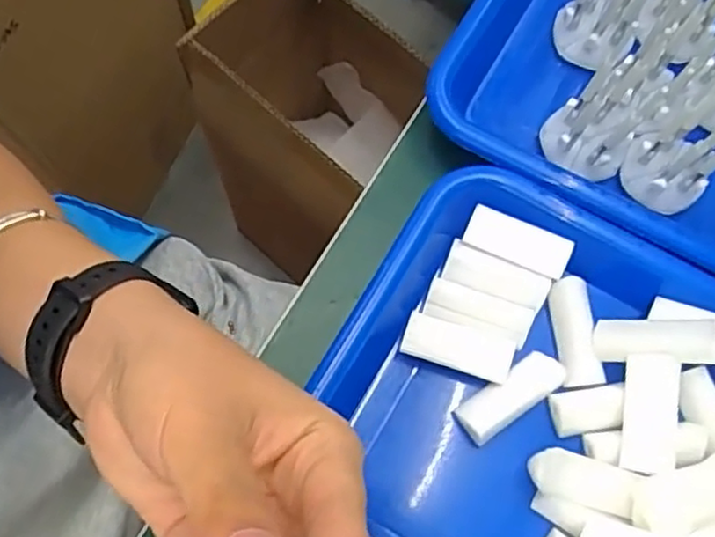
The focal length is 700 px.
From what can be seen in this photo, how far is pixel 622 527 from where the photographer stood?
0.852 feet

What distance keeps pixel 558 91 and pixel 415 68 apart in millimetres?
391

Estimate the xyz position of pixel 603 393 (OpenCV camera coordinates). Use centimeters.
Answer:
(10.3, 5.2, 29.2)

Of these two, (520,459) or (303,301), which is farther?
(303,301)

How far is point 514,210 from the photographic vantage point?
30.7 cm

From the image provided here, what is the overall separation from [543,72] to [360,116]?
1.920ft

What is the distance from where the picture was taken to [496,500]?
0.28 m

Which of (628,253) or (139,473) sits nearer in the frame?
(139,473)

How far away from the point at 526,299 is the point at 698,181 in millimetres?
95

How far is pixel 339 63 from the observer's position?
2.876 feet

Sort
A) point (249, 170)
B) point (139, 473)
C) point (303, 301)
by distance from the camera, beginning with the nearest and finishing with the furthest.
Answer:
point (139, 473) < point (303, 301) < point (249, 170)

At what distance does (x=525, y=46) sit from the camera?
0.35 m

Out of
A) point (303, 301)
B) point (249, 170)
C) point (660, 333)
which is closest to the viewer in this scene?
point (660, 333)

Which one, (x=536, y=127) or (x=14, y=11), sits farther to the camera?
(x=14, y=11)

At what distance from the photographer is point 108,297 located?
24.6cm

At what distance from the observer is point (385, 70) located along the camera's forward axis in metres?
0.79

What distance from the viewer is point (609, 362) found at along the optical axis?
0.30 meters

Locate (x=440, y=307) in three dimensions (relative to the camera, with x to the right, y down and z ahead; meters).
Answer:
(0.035, 0.017, 0.298)

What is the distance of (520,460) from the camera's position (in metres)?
0.29

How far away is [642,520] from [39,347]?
22.8cm

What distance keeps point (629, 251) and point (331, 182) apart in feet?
1.27

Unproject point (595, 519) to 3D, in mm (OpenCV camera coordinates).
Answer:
(91, 96, 267)

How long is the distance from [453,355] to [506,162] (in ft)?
0.29
